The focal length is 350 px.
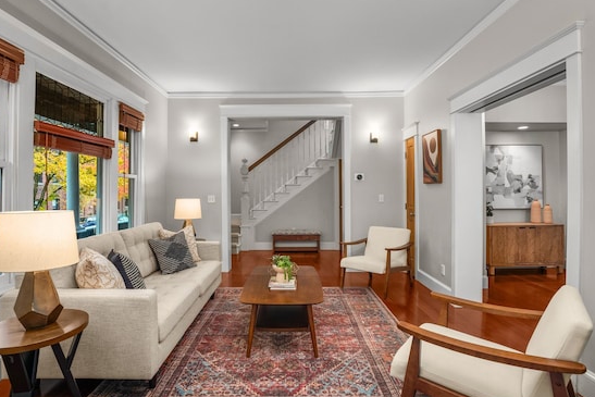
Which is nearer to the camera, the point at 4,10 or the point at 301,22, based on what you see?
the point at 4,10

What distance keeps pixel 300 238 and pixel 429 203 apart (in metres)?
3.16

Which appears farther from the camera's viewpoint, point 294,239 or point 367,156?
point 294,239

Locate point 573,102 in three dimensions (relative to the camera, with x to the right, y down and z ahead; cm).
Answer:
(176, -61, 224)

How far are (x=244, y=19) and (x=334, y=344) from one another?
2917 mm

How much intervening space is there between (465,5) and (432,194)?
221cm

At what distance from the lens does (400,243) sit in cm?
450

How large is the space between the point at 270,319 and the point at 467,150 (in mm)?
2763

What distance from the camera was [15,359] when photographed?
1579mm

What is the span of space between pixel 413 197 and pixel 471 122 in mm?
1461

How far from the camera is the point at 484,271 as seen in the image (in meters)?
4.87

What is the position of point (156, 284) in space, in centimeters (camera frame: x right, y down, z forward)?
(-127, 77, 310)

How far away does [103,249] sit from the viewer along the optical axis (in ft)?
9.49

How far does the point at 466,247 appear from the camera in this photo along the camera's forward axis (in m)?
3.87

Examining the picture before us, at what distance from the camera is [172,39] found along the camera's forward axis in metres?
3.45

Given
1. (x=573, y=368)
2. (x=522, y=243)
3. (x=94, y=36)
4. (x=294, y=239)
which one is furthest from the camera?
(x=294, y=239)

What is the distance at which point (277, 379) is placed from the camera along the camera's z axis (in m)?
2.36

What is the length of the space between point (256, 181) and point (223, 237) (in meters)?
2.53

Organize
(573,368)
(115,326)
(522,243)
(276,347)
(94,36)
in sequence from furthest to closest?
(522,243) > (94,36) > (276,347) > (115,326) > (573,368)

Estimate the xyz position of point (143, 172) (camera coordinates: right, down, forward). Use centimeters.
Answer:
(-205, -35, 452)

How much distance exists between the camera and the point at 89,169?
3544mm

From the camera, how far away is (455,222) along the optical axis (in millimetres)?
3868

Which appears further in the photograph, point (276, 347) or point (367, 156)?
point (367, 156)
